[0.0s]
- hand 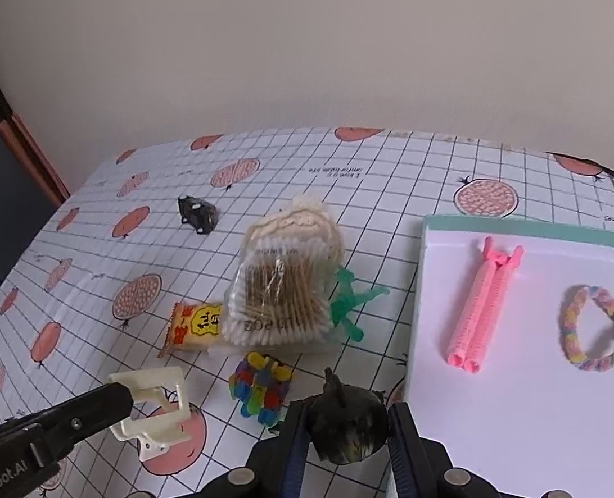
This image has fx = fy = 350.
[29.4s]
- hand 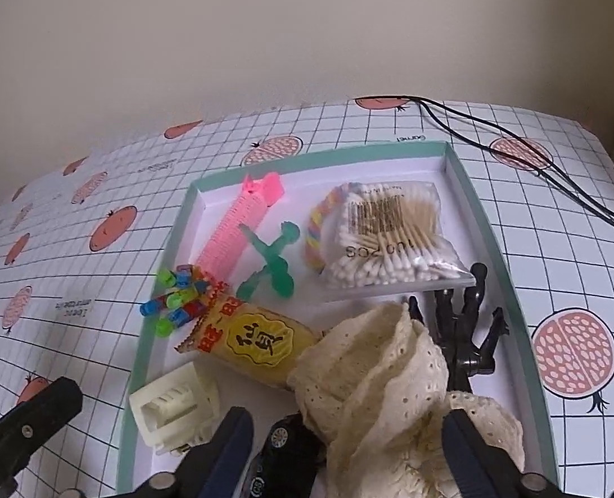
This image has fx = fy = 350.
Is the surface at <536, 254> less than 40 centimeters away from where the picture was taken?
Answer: Yes
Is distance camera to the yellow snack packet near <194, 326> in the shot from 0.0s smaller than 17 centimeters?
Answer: No
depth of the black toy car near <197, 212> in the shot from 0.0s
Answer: About 38.3 centimeters
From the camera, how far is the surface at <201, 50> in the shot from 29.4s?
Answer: About 42.5 centimeters
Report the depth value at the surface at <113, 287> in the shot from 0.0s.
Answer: About 38.1 centimeters
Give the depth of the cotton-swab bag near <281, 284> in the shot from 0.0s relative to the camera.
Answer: About 22.8 centimeters
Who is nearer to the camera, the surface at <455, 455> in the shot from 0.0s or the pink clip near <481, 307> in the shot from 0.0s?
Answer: The surface at <455, 455> in the shot from 0.0s
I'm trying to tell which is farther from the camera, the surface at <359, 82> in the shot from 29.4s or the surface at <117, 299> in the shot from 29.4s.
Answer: The surface at <359, 82> in the shot from 29.4s
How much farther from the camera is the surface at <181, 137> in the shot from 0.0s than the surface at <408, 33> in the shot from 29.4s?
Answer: 29.4 centimeters
